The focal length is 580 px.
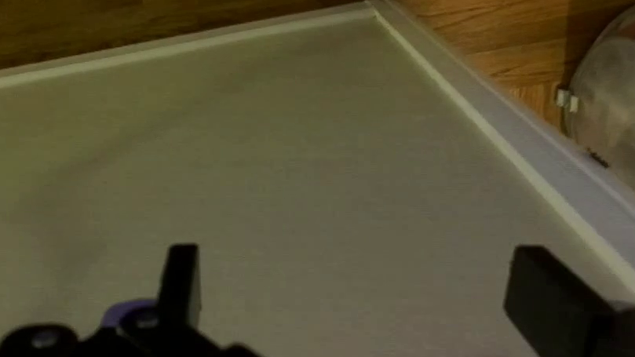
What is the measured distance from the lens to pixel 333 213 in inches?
22.06

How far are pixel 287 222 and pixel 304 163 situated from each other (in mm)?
130

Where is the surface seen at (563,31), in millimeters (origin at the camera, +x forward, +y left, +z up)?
(1529, -597, 357)

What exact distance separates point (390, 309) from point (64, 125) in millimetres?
733

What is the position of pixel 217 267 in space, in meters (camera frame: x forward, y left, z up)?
(0.499, 0.089, -0.078)

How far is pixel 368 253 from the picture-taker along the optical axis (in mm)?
493

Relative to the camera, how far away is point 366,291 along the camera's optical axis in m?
0.445

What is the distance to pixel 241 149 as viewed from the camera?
73.5cm

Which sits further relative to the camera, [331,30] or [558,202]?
[331,30]

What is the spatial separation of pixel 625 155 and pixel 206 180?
1040 millimetres

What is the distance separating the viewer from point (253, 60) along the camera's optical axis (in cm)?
114.0

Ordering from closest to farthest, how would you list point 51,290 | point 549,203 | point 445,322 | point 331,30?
point 445,322
point 51,290
point 549,203
point 331,30

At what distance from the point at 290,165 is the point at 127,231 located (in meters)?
0.204

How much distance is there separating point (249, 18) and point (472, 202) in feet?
3.366

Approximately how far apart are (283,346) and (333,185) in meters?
0.243

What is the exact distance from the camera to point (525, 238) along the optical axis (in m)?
0.489

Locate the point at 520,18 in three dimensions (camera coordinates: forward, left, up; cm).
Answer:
(150.6, -48.6, 38.7)

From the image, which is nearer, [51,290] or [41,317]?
[41,317]

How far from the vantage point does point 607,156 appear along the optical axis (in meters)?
1.414

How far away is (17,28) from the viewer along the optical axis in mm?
1396

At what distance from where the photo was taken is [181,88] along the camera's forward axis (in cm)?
103.6

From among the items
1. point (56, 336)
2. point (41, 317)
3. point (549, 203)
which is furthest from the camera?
point (549, 203)

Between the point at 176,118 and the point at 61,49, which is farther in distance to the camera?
the point at 61,49
